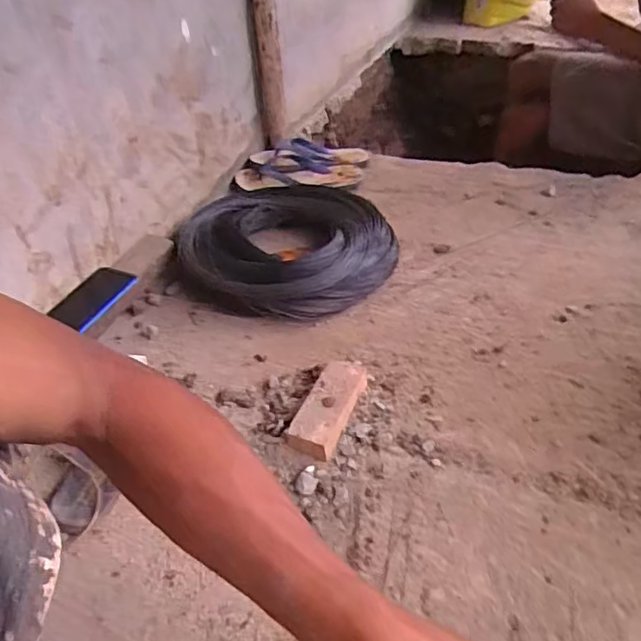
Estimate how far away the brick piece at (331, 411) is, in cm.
75.9
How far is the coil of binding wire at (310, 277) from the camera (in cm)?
101.1
